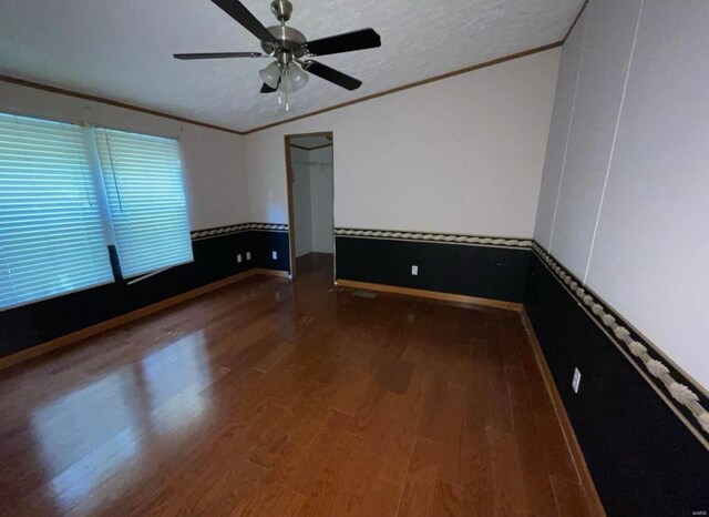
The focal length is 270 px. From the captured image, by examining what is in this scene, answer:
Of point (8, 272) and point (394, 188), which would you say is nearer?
point (8, 272)

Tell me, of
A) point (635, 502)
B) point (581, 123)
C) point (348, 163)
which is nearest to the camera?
point (635, 502)

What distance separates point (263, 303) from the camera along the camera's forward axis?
3.35 meters

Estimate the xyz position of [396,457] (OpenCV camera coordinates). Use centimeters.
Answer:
(21, 102, 139)

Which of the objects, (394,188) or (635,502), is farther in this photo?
(394,188)

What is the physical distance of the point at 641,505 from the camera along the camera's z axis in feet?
2.99

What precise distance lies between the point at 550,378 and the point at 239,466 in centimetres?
203

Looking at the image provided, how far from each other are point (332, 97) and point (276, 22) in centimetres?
142

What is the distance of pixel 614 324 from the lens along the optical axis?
117cm

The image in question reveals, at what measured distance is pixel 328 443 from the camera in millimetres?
1469

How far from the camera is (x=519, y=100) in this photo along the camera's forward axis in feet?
8.99

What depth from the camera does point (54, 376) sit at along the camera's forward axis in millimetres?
2023

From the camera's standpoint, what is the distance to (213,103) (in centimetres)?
288

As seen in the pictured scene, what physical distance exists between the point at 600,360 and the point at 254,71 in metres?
3.07

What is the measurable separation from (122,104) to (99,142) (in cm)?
46

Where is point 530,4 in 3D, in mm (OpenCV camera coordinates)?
(1230, -1773, 1893)

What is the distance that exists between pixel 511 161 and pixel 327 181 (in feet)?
11.2

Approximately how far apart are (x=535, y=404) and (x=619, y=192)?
1.34 meters

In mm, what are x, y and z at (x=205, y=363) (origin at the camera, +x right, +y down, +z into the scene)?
(-1194, 839, 2166)

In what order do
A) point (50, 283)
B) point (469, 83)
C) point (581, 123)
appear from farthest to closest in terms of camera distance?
point (469, 83) → point (50, 283) → point (581, 123)

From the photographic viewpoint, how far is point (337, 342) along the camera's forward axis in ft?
8.11

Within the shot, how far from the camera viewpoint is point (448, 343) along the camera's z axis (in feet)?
8.09
